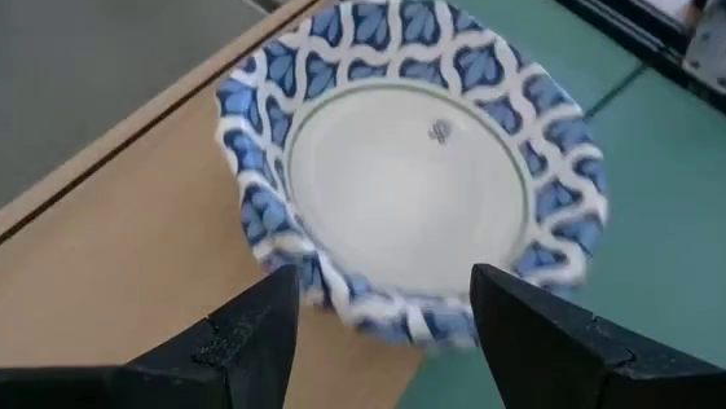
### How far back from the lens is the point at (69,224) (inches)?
It's roughly 8.4 inches from the lens.

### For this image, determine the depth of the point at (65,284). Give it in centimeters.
Close to 20.1 centimeters.

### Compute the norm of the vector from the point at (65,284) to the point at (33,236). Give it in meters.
Straight line: 0.033 meters.

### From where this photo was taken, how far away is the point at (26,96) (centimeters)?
About 107.7 centimeters.

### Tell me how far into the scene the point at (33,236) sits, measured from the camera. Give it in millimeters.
It's roughly 208 millimeters from the lens.

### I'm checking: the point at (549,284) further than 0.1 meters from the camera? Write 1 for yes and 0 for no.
1

